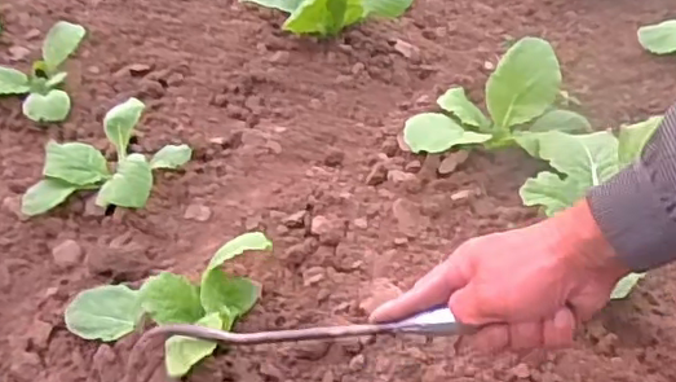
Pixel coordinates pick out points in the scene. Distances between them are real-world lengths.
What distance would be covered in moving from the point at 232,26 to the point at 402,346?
0.643 meters

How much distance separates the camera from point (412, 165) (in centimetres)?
77.0

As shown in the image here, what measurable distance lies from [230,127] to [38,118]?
23.3 cm

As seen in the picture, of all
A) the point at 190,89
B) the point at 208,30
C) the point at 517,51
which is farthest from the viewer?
the point at 208,30

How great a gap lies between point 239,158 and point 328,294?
23.9 centimetres

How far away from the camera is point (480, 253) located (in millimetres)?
474

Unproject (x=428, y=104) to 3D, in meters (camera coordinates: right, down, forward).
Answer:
(0.106, -0.102, 0.866)

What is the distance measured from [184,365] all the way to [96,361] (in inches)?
5.15

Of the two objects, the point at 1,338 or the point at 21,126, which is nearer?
the point at 1,338

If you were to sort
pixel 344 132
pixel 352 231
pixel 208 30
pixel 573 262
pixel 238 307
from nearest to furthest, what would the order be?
pixel 573 262
pixel 238 307
pixel 352 231
pixel 344 132
pixel 208 30

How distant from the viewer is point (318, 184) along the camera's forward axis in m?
0.770

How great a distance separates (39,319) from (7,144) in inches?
12.23

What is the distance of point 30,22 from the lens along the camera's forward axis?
3.694 ft

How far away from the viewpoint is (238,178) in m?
0.810

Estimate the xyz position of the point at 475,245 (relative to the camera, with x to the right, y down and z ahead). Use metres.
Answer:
(0.090, 0.036, 0.480)

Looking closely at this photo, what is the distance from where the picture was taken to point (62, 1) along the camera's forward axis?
3.870ft

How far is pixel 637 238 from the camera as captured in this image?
0.417m

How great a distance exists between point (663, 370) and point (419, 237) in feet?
0.770

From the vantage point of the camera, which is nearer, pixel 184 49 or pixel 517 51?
pixel 517 51

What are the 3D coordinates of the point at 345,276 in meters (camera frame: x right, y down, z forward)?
(0.007, 0.076, 0.660)

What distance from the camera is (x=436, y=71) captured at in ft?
3.029

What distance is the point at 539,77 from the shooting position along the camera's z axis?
766 millimetres

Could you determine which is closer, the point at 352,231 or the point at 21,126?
the point at 352,231
